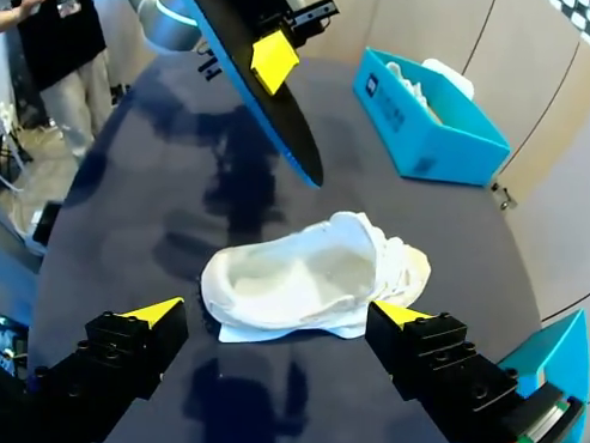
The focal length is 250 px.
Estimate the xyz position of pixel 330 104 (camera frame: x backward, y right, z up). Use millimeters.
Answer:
(-584, 94, 293)

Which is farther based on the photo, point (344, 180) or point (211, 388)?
point (344, 180)

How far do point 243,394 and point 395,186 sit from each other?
0.427m

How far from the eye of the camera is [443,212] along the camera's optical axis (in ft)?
1.465

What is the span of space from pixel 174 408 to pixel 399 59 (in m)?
0.885

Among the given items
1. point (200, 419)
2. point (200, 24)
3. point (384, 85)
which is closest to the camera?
point (200, 24)

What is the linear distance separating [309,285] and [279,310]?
0.065 metres

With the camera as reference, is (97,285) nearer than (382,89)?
Yes

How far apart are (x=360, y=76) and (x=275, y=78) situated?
1.977 feet

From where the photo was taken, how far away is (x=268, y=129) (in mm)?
111

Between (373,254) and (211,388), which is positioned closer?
(373,254)

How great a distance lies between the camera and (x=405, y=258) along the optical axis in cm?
28.1

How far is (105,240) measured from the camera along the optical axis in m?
0.292

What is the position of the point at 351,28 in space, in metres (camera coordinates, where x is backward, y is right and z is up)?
(-1.331, 0.416, 1.319)

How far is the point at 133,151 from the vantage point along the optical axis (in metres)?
0.391

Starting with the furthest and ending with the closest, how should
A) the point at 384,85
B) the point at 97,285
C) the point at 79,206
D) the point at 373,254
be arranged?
1. the point at 384,85
2. the point at 79,206
3. the point at 97,285
4. the point at 373,254

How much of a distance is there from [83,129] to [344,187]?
1146 mm

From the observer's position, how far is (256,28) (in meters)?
0.157

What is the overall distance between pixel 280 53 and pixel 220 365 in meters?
0.300

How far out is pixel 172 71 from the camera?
58.2cm

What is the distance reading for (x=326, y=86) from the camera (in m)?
0.641

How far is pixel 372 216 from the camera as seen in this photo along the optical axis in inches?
15.92

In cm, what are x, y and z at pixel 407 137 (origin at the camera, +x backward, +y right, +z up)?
(-44.6, 22.6, 16.4)
